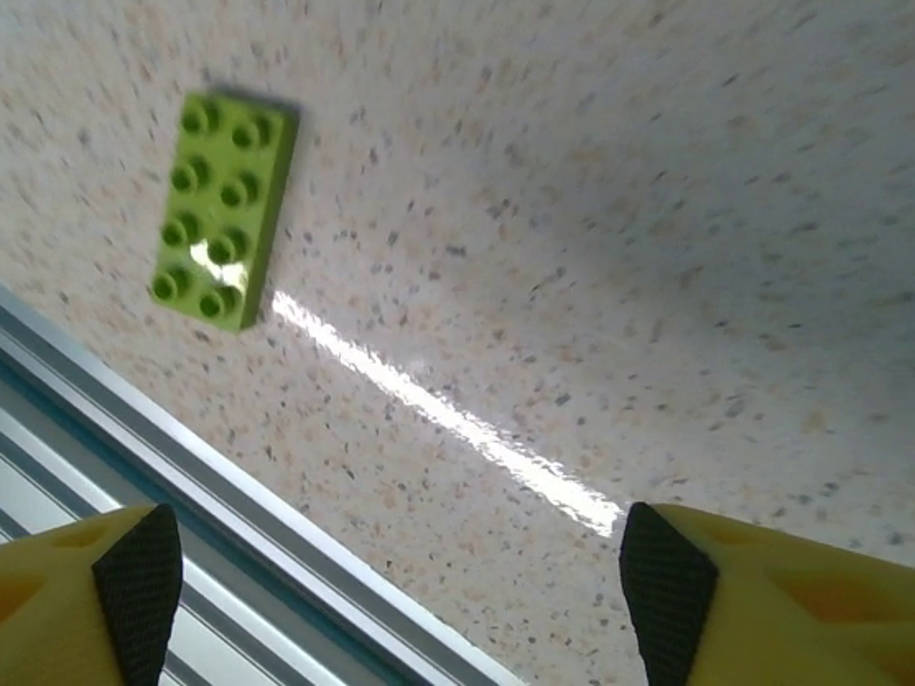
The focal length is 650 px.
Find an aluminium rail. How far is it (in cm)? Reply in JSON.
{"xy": [109, 423], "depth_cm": 22.6}
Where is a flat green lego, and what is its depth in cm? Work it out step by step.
Location: (224, 206)
Endpoints: (197, 317), (246, 92)
Size in pixels = √((246 - 197)² + (317 - 92)²) = 230 px
Actual size ≈ 6.6 cm
Depth = focal length · actual size / size in pixels = 650 · 6.6 / 230 = 18.7 cm
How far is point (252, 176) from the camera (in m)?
0.176
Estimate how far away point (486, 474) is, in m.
0.181
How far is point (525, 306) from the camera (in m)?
0.169
